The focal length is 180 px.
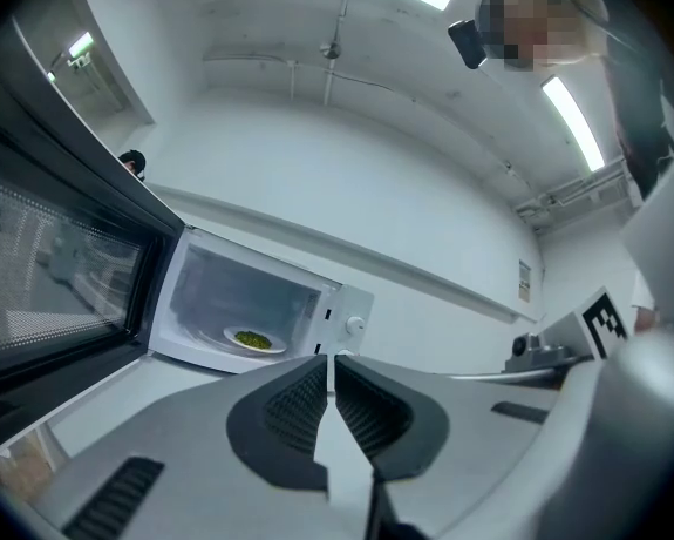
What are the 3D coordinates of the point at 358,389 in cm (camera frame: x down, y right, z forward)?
(6.3, 1.2, 8.3)

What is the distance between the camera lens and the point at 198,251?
0.906 ft

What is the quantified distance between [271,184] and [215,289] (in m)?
1.209

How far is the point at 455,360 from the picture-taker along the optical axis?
1.601 m

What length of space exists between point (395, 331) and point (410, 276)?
0.528 meters

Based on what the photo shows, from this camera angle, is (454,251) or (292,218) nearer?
(292,218)

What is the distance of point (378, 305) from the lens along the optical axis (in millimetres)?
1518

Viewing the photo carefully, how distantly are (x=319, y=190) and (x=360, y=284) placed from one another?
0.885m

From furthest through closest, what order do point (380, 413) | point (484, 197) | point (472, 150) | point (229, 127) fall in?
point (484, 197) > point (472, 150) > point (229, 127) > point (380, 413)

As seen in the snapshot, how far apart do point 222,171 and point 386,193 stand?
1.535m

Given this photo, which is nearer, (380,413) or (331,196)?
(380,413)

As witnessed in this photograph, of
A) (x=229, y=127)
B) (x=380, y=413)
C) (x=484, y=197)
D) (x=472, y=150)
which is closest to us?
(x=380, y=413)

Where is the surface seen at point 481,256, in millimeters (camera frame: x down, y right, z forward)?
(-152, 1662, 1745)

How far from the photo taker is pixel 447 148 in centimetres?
178.6

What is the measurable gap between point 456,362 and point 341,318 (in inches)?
78.44

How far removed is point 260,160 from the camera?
1380 millimetres

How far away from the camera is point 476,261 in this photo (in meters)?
1.716

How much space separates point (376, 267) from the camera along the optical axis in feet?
5.125

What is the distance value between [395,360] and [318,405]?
166.7cm

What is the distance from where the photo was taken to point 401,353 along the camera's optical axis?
149.6cm

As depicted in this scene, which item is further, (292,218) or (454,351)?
(454,351)

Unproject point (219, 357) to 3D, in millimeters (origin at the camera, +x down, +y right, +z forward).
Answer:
(162, -213, 267)

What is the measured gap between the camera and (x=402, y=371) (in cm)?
8.3
